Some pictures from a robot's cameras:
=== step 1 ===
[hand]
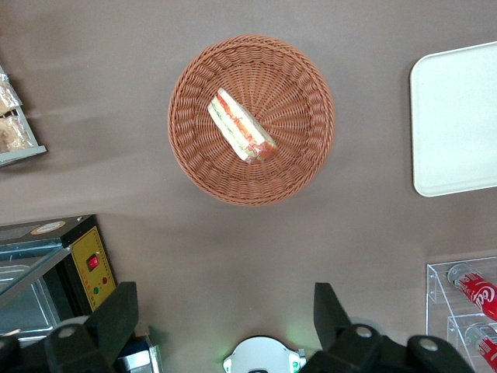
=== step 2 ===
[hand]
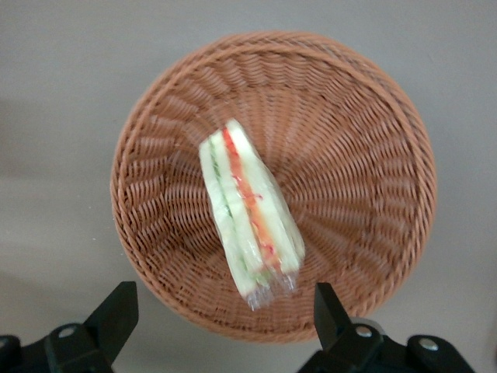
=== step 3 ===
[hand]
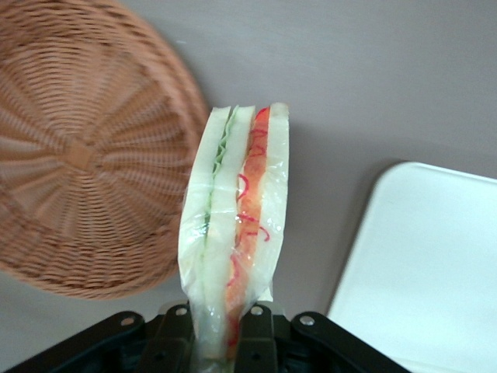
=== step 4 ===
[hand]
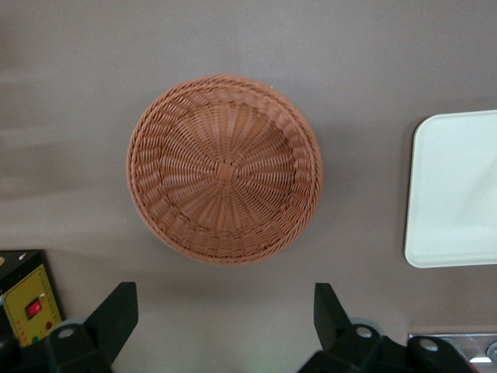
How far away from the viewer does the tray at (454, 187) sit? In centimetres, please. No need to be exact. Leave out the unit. 49
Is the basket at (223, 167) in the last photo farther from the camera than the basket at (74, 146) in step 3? yes
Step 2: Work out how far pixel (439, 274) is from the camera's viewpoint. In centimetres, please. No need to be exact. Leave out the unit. 34
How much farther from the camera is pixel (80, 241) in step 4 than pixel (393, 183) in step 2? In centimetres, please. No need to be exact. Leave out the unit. 28
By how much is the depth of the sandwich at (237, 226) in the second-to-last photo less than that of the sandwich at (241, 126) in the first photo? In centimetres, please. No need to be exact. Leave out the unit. 36
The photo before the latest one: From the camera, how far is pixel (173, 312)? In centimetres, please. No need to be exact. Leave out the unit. 12
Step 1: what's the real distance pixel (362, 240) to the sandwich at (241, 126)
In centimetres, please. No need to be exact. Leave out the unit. 36
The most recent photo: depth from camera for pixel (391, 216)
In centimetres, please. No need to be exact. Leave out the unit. 51
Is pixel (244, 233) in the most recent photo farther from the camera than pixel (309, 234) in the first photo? no
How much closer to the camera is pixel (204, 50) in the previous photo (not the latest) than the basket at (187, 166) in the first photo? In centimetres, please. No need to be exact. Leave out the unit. 27
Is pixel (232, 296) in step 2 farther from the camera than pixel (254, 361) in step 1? no
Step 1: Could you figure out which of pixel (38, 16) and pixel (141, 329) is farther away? pixel (141, 329)
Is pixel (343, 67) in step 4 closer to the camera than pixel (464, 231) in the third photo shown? no
